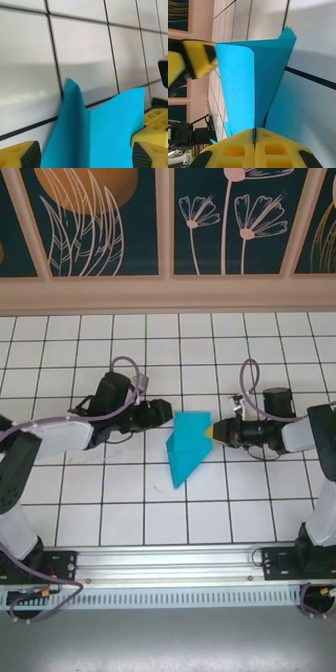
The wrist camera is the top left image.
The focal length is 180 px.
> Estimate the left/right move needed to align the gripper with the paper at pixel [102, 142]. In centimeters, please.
Right 1.5 cm.
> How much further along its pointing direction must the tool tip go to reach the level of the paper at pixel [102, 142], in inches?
1.9 in.
